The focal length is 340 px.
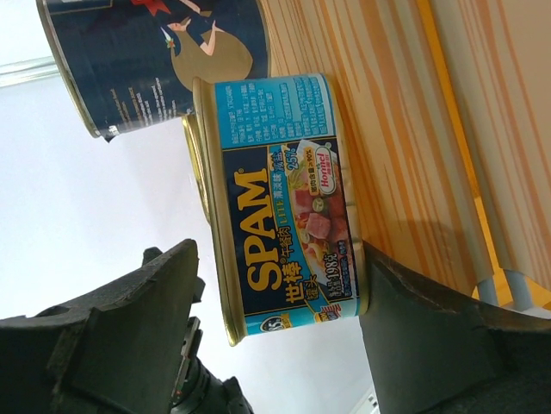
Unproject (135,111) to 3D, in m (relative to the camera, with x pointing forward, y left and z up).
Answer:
(0.199, 0.085, 0.056)

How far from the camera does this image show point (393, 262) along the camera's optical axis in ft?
0.366

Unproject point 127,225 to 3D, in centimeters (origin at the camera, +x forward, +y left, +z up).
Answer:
(74.1, 33.3, -4.1)

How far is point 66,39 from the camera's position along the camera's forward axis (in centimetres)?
17.2

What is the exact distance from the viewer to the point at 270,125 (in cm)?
11.4

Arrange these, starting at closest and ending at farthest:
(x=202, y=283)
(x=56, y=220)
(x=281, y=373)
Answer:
(x=202, y=283)
(x=56, y=220)
(x=281, y=373)

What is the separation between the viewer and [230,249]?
0.363 feet

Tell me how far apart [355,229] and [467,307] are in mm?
43

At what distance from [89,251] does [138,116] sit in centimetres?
61.9

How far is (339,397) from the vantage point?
82.9 cm

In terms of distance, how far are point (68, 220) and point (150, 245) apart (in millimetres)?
175

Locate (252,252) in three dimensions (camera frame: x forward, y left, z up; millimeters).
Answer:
(111, 8, -15)

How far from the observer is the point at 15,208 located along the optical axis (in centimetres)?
68.4

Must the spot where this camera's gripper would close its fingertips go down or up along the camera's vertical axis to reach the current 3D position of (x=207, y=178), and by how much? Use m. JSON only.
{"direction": "up", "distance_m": 0.026}

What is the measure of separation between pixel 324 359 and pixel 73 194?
69.3 cm

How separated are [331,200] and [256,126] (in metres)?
0.036

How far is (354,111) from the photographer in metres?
0.119

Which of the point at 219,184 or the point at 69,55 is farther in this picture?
the point at 69,55

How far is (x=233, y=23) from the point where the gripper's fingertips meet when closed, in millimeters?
138

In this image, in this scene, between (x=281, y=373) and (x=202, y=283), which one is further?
(x=281, y=373)

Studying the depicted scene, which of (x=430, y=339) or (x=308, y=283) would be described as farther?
(x=308, y=283)

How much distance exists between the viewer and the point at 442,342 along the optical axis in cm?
7.0

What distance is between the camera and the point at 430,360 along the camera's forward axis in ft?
0.244

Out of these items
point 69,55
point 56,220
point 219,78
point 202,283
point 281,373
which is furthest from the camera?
point 281,373

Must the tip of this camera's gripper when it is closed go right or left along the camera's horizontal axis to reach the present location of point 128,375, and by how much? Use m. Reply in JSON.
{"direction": "left", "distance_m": 0.033}

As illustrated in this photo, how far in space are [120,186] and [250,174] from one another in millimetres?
720

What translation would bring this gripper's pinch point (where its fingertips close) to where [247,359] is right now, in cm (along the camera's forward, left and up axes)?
(62.5, 6.9, -33.5)
